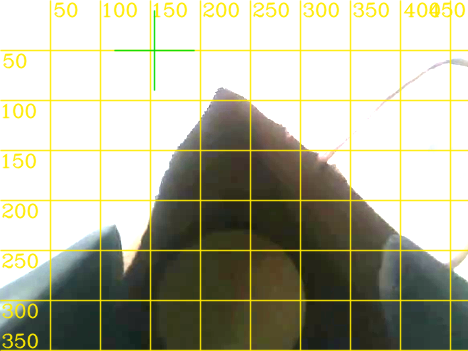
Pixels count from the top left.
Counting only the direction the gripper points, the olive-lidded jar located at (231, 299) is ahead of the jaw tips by 0.09 m.
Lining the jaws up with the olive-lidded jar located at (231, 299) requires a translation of 0.01 m left and 0.09 m down.
